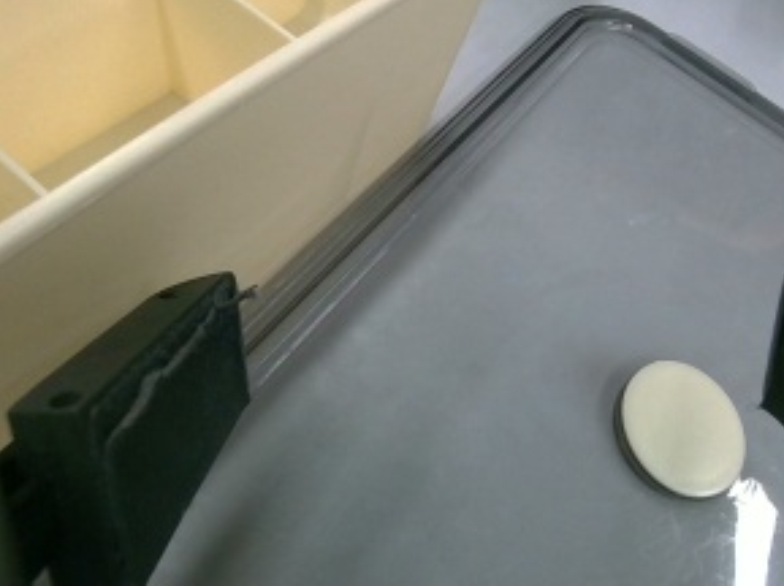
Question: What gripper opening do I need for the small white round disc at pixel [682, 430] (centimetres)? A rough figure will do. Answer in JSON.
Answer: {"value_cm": 3}

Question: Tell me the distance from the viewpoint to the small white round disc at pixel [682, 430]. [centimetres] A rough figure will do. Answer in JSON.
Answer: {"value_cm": 15}

